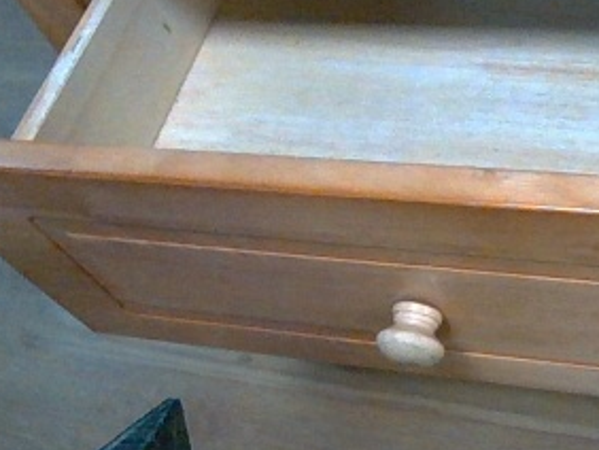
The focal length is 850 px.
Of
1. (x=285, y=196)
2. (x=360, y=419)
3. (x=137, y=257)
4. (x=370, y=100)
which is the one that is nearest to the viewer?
(x=285, y=196)

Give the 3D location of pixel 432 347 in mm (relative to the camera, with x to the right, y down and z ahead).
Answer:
(47, 43, 295)

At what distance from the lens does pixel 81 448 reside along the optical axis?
28.47 inches

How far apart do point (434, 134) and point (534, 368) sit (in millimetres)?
124

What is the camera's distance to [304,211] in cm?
27.2

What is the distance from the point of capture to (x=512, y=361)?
324mm

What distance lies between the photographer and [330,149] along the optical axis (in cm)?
40.8

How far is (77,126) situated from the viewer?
0.384m

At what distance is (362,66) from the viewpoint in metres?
0.431

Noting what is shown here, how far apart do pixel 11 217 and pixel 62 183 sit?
47mm

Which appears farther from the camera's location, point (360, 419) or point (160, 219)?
point (360, 419)

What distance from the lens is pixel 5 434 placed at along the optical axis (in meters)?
0.758

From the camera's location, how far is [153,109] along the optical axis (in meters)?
0.438

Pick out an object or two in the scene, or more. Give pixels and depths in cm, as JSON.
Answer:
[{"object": "small round knob", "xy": [411, 334], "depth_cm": 29.5}, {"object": "wide wooden drawer", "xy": [470, 298], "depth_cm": 28.8}]

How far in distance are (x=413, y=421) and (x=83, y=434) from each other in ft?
0.906

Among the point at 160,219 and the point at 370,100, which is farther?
the point at 370,100

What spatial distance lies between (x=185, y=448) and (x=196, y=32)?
1.259 feet

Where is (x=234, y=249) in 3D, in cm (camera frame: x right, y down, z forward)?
(-2.2, 0.9, 30.8)
